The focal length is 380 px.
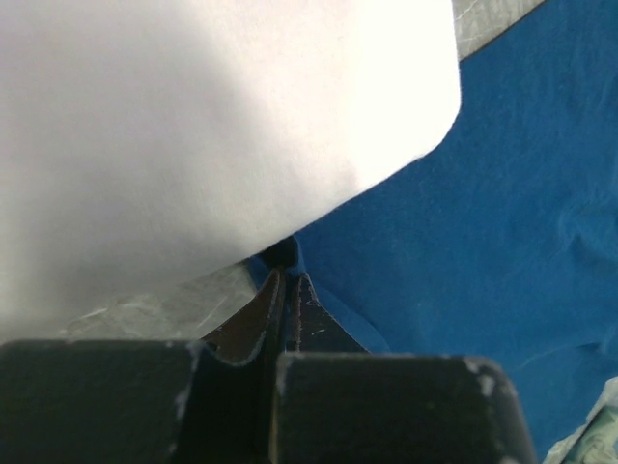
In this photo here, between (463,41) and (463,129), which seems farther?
(463,129)

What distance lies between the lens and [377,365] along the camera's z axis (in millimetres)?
32

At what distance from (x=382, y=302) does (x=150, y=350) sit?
0.701 ft

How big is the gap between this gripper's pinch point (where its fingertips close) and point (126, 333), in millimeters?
77

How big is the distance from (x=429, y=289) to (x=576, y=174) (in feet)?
0.52

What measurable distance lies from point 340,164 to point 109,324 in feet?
0.41

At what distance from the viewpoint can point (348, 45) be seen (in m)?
0.08

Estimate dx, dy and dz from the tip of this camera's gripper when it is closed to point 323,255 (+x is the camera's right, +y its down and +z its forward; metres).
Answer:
(0.014, -0.006, 0.056)

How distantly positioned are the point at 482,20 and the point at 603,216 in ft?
0.74

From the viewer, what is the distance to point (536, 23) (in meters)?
0.23

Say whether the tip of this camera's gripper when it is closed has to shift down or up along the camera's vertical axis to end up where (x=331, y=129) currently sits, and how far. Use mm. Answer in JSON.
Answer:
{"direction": "up", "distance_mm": 42}

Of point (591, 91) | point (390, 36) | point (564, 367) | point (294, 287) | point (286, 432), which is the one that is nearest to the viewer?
point (286, 432)

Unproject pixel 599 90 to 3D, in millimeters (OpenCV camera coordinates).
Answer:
(220, -108, 281)

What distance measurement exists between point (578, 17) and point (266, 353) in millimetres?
307

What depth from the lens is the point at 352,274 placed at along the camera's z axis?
0.716ft

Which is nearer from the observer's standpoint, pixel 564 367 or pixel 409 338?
pixel 409 338

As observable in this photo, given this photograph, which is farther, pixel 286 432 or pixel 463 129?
pixel 463 129

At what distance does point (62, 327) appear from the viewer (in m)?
0.14

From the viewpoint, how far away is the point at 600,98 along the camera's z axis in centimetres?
28.4

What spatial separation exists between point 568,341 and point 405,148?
0.36 m

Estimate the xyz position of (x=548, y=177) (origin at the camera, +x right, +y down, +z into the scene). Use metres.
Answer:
(0.179, -0.042, 0.277)

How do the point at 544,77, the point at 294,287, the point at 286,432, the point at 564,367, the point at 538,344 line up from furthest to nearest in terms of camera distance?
the point at 564,367 > the point at 538,344 > the point at 544,77 > the point at 294,287 > the point at 286,432

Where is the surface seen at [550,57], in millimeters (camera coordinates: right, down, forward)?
(161, -117, 246)

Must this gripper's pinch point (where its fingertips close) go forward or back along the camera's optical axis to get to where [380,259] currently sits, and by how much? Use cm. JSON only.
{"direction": "forward", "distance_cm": 7.5}

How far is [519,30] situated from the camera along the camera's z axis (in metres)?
0.23

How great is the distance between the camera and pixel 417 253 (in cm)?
23.7

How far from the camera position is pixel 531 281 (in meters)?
0.30
